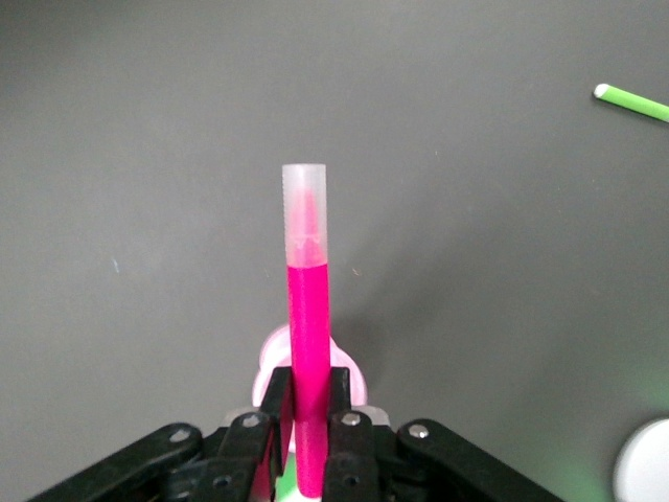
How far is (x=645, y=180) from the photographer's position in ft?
1.580

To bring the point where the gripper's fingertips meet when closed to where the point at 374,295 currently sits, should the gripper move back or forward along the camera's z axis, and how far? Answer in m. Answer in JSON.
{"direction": "forward", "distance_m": 0.269}

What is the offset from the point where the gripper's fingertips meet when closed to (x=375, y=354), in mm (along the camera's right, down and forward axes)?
(51, 44, 271)

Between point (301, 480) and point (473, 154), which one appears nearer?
point (301, 480)

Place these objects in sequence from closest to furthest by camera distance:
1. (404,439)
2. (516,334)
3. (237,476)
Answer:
(237,476) → (404,439) → (516,334)

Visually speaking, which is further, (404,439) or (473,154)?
(473,154)

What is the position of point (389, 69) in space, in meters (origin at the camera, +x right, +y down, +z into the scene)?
(0.055, -0.197, 0.428)

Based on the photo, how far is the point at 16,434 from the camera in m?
0.379

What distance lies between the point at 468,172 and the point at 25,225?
447 millimetres

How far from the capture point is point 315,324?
14.7 centimetres

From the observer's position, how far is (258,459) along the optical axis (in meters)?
0.098

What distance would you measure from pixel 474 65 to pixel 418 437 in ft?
1.450

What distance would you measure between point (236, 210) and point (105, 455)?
272 mm

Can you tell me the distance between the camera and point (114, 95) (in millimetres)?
385

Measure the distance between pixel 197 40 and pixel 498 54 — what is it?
0.321m

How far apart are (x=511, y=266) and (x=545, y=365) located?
124 millimetres

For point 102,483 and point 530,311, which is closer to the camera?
point 102,483

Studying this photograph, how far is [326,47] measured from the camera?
1.365ft

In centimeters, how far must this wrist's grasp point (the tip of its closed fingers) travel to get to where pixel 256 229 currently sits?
27.2

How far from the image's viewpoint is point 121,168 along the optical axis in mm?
388

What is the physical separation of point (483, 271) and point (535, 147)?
0.153 m

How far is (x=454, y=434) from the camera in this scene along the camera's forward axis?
0.357 feet

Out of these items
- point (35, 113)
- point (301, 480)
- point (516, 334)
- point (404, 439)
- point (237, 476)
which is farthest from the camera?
point (516, 334)

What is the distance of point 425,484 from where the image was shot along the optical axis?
10.6 centimetres

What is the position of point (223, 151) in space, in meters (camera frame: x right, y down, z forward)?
(-0.114, -0.104, 0.403)

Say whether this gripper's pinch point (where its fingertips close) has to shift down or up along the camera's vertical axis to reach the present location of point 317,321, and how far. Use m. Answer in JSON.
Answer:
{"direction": "up", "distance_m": 0.038}

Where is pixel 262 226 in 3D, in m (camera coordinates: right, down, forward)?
(-0.076, -0.030, 0.412)
